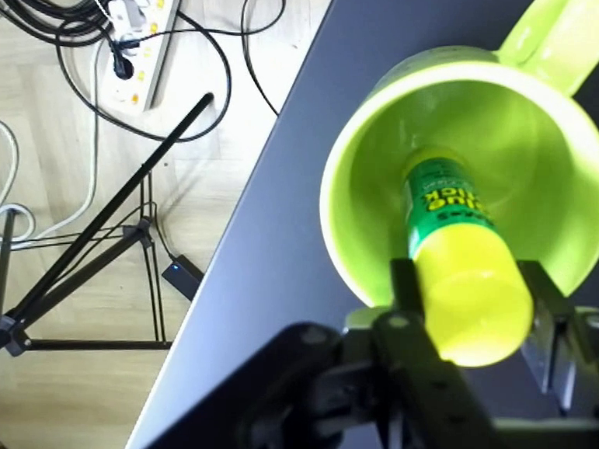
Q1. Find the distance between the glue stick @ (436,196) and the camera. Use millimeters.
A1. It's roughly 191 mm from the lens.

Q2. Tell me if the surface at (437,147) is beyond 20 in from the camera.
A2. No

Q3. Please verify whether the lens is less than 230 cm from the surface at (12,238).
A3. Yes

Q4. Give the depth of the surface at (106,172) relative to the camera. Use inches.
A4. Its depth is about 45.7 in.

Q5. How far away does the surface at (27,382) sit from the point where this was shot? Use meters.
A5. 1.403 m from the camera.

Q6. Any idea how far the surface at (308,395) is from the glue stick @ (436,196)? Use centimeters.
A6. Best guess: 10.1 cm.

